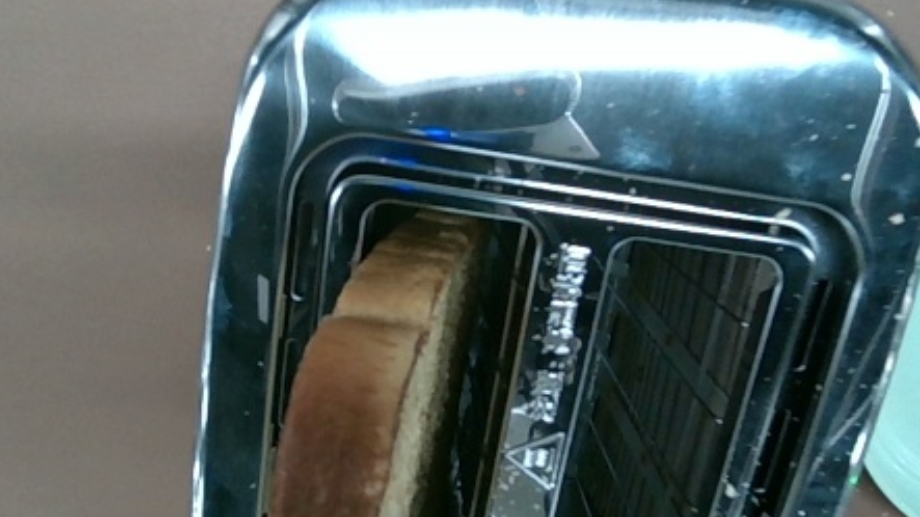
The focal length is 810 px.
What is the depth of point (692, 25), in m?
0.153
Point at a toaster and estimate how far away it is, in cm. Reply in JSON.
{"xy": [688, 140], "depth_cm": 15.9}
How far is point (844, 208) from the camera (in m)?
0.163
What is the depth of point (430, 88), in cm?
15.6
